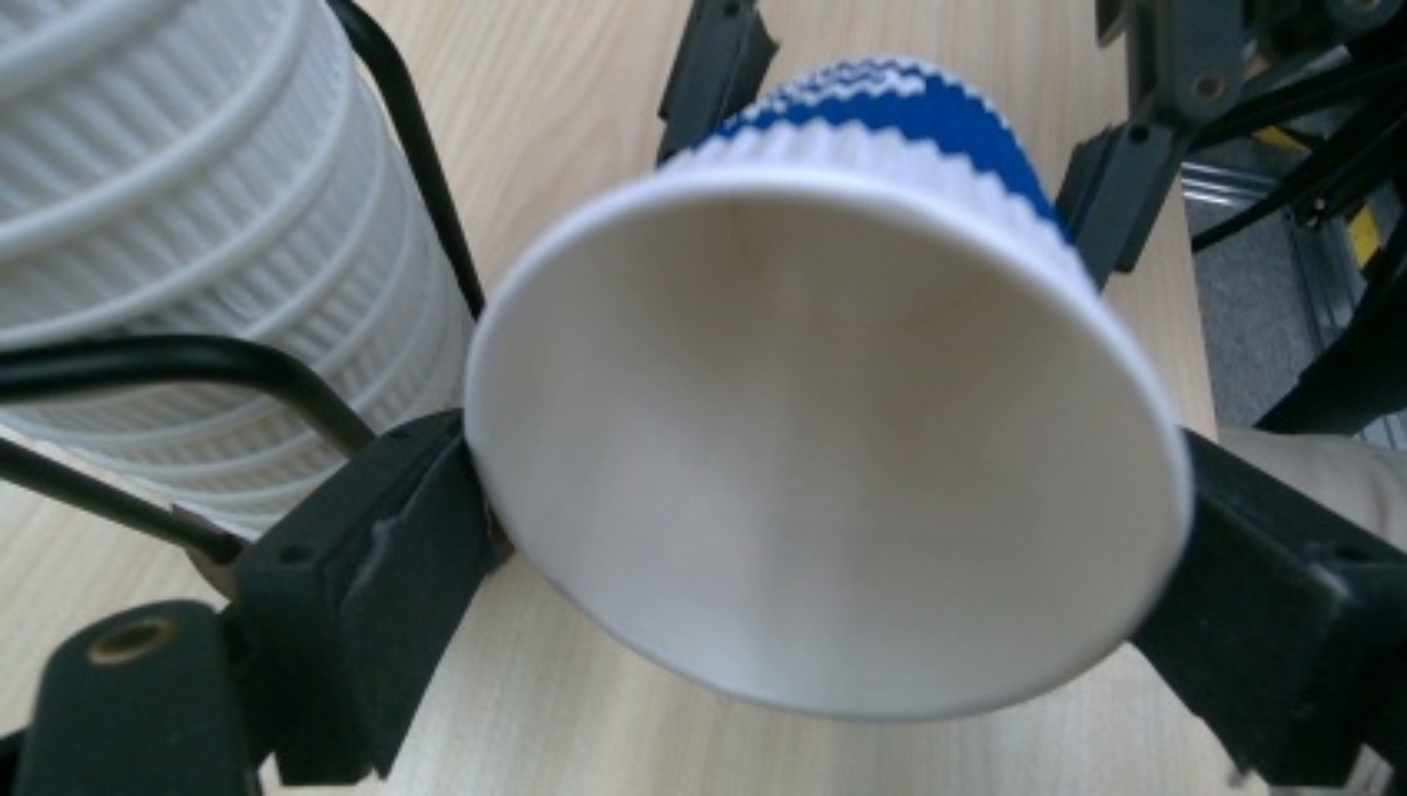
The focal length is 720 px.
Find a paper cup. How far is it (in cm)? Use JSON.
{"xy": [827, 442], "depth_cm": 11.8}
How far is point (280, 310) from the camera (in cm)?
10.6
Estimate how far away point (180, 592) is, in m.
0.20
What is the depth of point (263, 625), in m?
0.06
